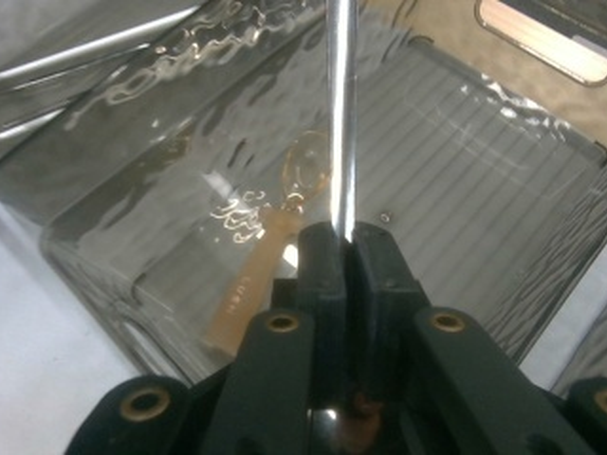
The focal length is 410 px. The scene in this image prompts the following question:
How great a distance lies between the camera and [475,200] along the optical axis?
0.237m

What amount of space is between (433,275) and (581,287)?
7.9cm

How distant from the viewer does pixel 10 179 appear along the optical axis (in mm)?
172

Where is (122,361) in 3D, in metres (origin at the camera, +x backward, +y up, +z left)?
(-0.207, -0.067, 0.091)

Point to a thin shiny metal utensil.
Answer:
(340,114)

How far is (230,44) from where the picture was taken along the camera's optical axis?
0.728ft

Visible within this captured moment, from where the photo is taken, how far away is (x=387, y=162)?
24.7 centimetres

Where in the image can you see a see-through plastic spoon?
[270,256]

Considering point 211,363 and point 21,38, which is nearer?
point 211,363

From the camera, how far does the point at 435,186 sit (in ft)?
0.789

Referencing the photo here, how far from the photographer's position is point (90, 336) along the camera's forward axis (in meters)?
0.212

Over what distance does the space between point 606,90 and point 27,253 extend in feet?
1.094

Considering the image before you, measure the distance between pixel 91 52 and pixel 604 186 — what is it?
1.064 ft

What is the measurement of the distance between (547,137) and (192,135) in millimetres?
212

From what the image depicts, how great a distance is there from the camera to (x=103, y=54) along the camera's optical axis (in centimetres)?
28.4

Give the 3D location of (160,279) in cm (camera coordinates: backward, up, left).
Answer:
(-22.1, -2.8, 7.7)

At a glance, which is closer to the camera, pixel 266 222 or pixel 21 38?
pixel 266 222

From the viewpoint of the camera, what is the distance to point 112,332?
13.6cm
